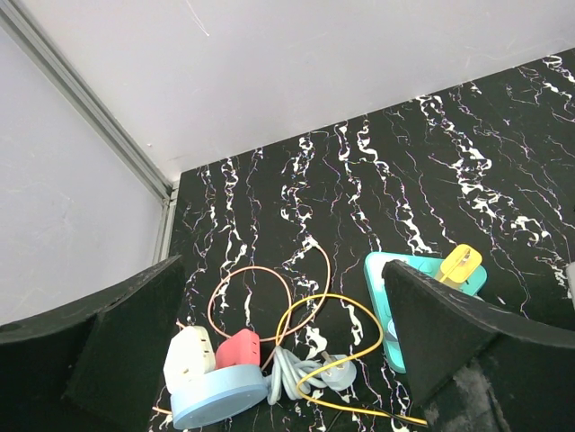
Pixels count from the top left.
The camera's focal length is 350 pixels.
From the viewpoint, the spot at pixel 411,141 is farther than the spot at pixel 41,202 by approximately 0.130 m.
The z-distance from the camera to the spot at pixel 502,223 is 0.451 m.
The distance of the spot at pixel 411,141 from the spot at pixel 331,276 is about 0.280 m.
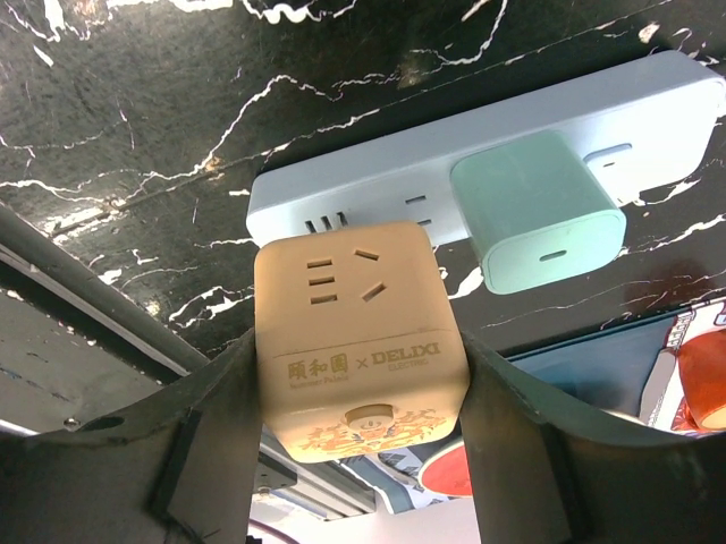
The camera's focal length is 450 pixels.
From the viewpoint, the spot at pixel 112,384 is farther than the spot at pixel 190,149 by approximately 0.122 m.
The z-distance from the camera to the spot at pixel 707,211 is 0.229 m.
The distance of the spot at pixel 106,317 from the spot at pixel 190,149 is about 0.143 m.
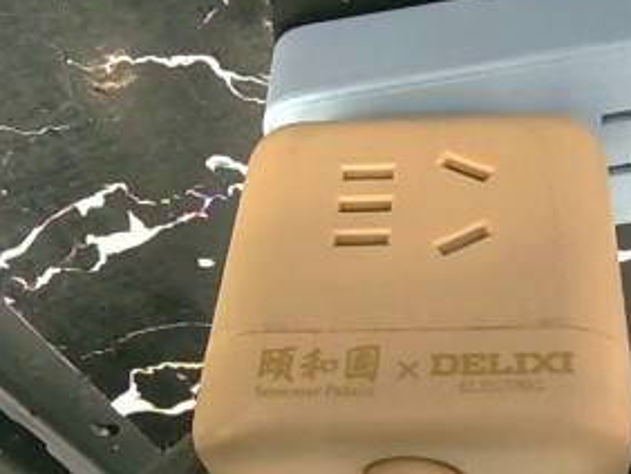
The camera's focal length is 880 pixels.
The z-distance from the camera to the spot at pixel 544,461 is 0.106 m.
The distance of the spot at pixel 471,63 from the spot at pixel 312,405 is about 0.071 m.
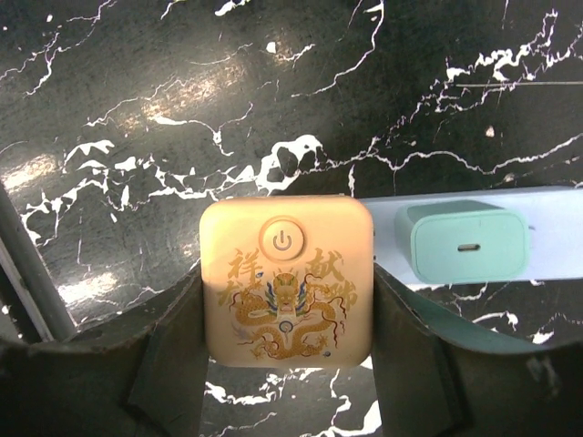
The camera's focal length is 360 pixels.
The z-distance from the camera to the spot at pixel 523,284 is 0.202 m.
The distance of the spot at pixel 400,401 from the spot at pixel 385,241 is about 0.093 m.
